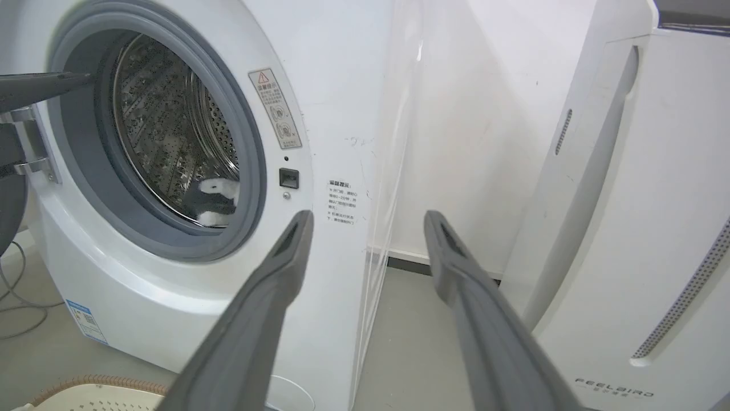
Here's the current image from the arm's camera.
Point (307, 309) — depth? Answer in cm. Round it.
~37 cm.
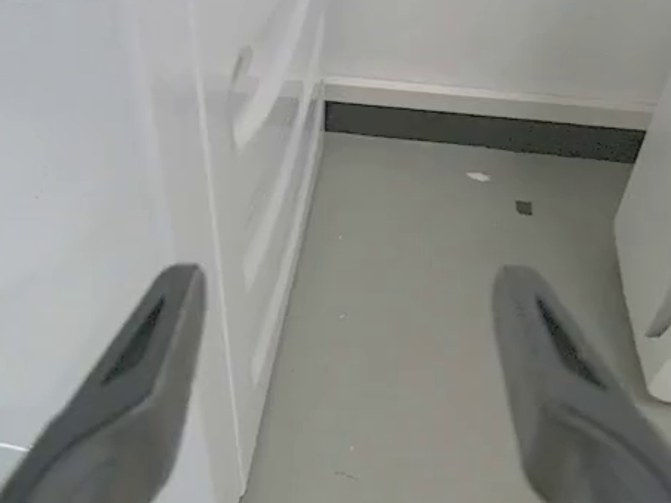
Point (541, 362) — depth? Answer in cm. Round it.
~9 cm.
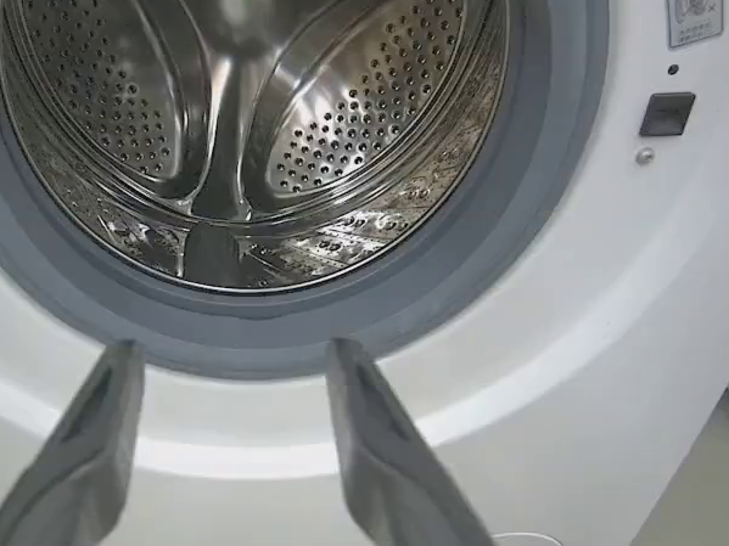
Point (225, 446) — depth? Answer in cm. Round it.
~42 cm.
